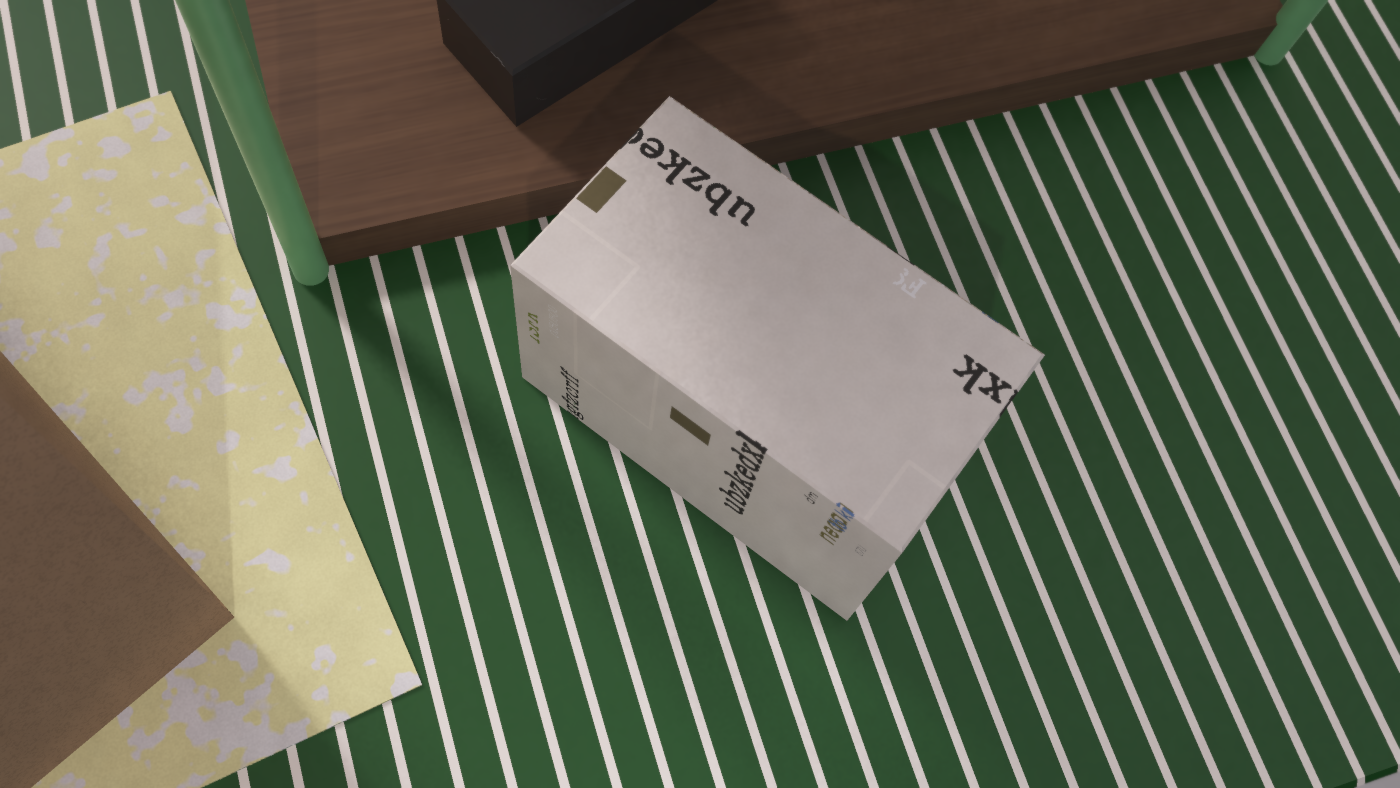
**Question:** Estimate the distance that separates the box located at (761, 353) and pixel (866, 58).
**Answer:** 14.9 centimeters.

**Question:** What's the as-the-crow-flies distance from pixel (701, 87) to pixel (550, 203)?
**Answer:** 6.1 centimeters.

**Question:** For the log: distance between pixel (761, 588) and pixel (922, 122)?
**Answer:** 16.6 centimeters.

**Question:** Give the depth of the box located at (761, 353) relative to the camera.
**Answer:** 33.8 centimeters.

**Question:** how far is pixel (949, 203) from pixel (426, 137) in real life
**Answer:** 16.8 centimeters.

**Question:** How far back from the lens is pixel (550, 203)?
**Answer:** 42.5 centimeters.

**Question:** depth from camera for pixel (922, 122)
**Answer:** 45.0 centimeters.

